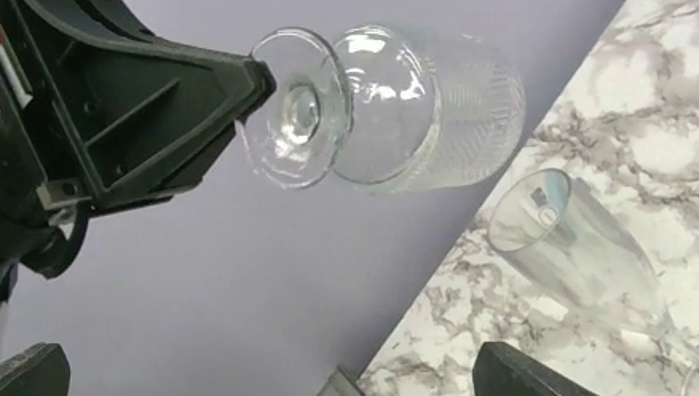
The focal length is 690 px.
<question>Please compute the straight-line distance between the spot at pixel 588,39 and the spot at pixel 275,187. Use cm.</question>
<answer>I'd say 41.8 centimetres.</answer>
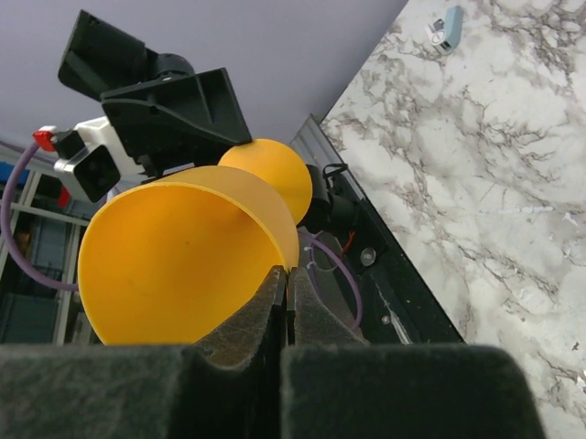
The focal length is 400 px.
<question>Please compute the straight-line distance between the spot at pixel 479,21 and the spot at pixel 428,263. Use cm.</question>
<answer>I'd say 35.8 centimetres.</answer>
